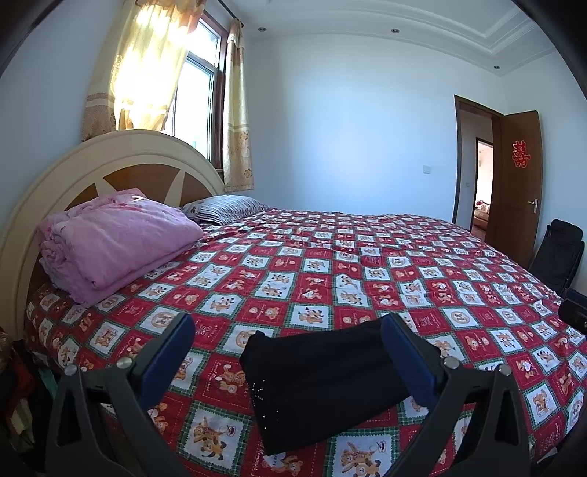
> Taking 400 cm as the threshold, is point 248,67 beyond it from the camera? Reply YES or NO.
NO
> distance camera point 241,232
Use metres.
0.998 m
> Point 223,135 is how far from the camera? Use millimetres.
1685 mm
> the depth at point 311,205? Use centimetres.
242.7 cm
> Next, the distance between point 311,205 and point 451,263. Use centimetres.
188.2 cm
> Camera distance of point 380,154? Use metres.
2.100 m
